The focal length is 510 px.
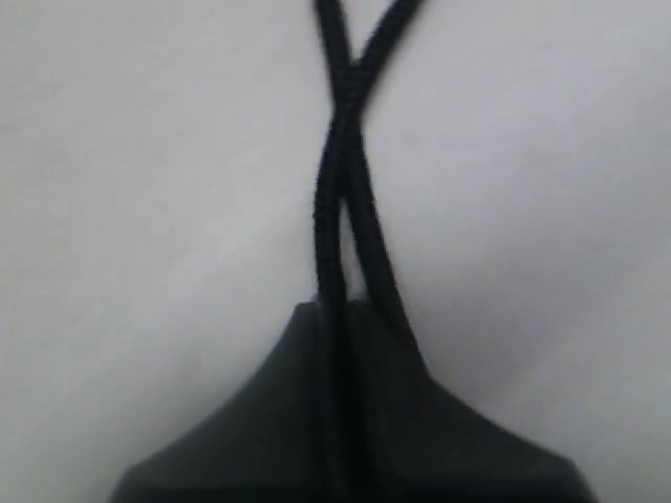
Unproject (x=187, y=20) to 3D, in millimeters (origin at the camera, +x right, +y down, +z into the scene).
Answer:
(-34, -49, 122)

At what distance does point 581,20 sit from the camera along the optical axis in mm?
110

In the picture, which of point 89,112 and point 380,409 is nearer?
point 380,409

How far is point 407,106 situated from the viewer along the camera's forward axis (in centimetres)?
11.4

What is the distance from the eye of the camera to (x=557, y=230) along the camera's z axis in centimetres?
10.9

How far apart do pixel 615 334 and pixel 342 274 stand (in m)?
0.06

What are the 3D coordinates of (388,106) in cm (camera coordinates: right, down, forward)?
(1.2, -2.7, 11.5)

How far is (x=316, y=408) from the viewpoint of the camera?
0.07 meters

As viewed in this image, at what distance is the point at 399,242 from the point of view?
0.373 feet

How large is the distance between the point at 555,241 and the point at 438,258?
0.079 ft

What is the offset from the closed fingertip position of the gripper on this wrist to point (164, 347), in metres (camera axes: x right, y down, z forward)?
(-0.041, -0.004, 0.000)

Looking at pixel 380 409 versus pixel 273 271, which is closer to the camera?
pixel 380 409

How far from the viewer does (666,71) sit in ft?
0.35

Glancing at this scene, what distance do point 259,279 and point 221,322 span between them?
1.3cm

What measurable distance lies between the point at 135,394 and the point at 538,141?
0.11 metres

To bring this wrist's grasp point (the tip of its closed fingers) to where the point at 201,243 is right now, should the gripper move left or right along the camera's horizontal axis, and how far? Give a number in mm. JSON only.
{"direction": "left", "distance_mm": 32}

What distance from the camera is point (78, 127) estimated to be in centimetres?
12.4

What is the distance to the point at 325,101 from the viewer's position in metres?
0.12

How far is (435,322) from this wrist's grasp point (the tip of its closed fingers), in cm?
2.5

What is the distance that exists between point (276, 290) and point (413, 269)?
1.23 inches

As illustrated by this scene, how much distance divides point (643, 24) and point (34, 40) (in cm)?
13.8

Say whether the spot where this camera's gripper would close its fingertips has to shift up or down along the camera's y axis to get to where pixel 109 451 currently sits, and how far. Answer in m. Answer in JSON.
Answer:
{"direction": "down", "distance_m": 0.020}

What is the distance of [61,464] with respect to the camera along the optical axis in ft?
0.40

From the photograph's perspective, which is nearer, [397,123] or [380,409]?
[380,409]

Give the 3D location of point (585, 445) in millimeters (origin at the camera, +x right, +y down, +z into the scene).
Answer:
(52, 45, 108)
